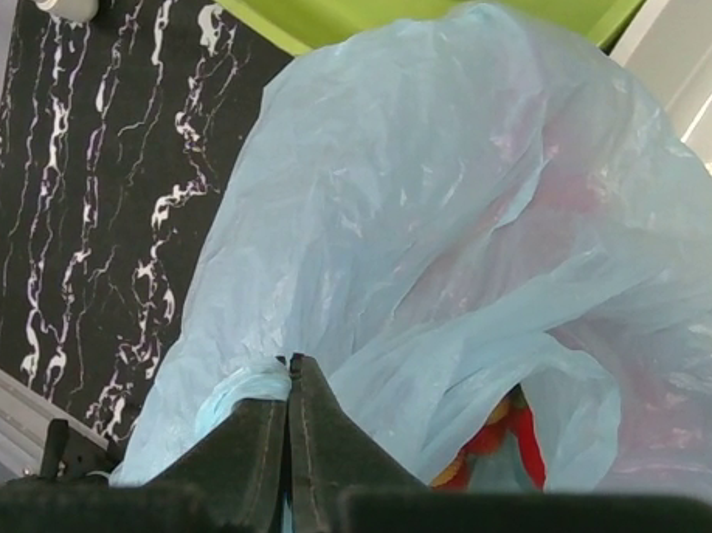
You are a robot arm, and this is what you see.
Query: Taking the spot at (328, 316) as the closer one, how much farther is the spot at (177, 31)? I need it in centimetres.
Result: Something like 31.8 centimeters.
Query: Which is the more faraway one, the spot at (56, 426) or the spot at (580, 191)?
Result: The spot at (56, 426) is farther.
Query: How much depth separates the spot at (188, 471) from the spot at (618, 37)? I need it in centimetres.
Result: Roughly 21.9 centimeters.
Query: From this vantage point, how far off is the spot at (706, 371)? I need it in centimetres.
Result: It's 23.0 centimeters away.
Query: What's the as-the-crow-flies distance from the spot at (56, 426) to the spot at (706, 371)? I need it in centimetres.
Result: Roughly 53.4 centimeters.
